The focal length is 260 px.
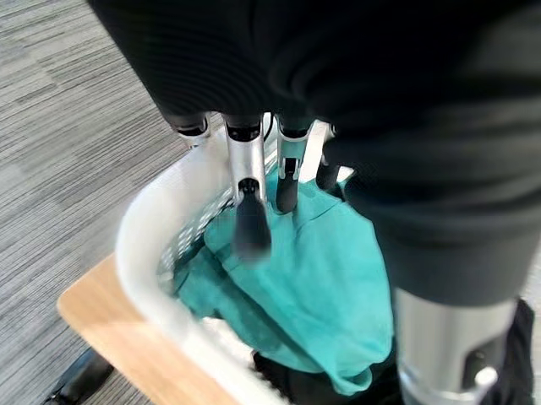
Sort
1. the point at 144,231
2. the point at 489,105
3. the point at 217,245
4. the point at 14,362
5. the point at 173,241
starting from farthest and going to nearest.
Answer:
the point at 14,362
the point at 217,245
the point at 173,241
the point at 144,231
the point at 489,105

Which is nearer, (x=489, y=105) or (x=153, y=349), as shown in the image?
(x=489, y=105)

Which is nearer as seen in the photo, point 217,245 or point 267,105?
point 267,105

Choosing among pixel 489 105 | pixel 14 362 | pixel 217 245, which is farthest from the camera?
pixel 14 362

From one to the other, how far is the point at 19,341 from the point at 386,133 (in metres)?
0.660

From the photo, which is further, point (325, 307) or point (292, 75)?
point (325, 307)

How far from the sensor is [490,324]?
0.065 metres

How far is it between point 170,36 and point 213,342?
0.194 m

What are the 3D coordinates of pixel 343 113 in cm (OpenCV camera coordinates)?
(1.5, -2.3, 5.8)

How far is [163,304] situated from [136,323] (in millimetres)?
21

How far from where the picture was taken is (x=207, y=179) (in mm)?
148

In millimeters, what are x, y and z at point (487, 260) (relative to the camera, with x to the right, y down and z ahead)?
(45, 9, 56)

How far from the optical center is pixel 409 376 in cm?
8.0

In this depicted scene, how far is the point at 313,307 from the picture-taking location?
7.35 inches

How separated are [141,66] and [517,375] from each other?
358 mm

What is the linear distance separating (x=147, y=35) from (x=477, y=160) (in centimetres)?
7.5

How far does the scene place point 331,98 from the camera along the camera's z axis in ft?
0.188

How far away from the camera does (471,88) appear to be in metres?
0.045

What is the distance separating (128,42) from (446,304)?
3.92 inches

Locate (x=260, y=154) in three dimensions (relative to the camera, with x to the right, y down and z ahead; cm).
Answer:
(-0.7, -3.0, 12.5)

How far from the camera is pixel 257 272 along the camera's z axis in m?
0.187

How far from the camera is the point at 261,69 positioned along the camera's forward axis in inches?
2.49

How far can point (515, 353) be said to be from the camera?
0.796ft
